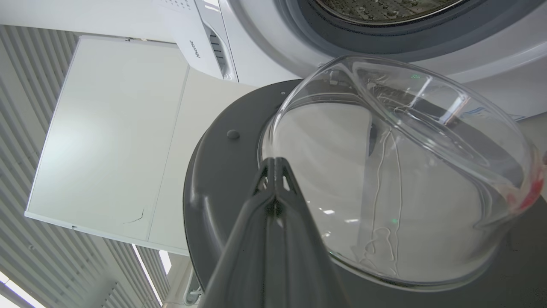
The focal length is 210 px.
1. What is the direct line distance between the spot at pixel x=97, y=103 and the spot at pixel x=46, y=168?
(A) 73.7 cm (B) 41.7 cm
(B)
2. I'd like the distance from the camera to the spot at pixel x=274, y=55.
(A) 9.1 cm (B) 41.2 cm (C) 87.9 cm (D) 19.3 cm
(B)
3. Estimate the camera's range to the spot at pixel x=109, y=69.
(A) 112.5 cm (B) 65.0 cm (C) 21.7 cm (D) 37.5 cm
(A)
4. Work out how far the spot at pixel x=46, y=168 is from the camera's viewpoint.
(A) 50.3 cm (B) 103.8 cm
(B)
